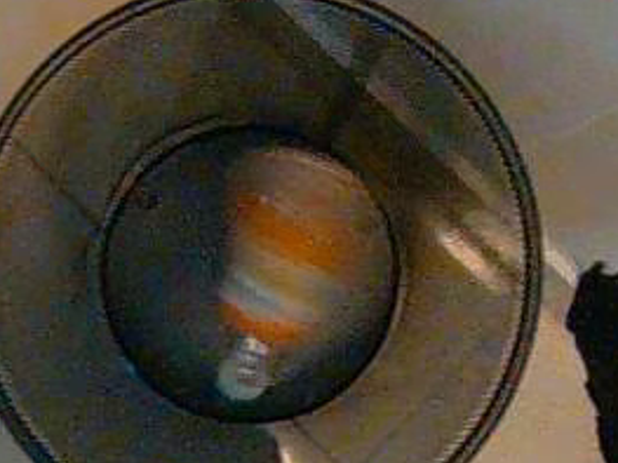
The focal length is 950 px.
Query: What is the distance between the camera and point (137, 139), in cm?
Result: Its depth is about 62.6 cm.
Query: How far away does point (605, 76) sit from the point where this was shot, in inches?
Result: 15.3 in.
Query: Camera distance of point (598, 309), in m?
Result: Roughly 0.101 m.
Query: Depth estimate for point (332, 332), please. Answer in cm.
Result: Maybe 63.8 cm.
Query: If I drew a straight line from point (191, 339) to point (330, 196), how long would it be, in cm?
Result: 13.3 cm
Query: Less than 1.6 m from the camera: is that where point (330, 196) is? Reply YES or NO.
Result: YES
